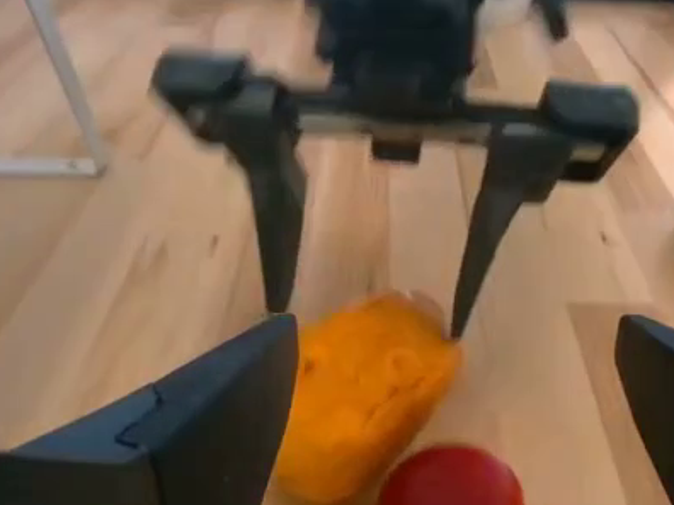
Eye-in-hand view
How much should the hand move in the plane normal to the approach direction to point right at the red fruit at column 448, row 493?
You'd move 0.1 centimeters to the left and 7.2 centimeters down.

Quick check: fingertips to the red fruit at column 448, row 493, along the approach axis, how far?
About 3.3 centimeters, forward only.

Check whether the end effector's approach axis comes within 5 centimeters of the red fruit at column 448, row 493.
Nope

